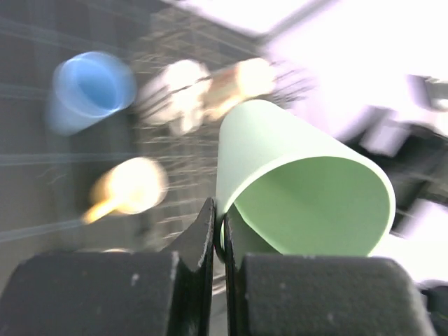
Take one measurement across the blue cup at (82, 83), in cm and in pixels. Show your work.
Physical size ≈ 8.9 cm
Edges: (70, 59), (101, 119)
Apparent size = √((101 - 70)² + (119 - 59)²) = 68 px
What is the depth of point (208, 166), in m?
0.681
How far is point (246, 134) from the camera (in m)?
0.158
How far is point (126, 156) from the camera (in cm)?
53.5
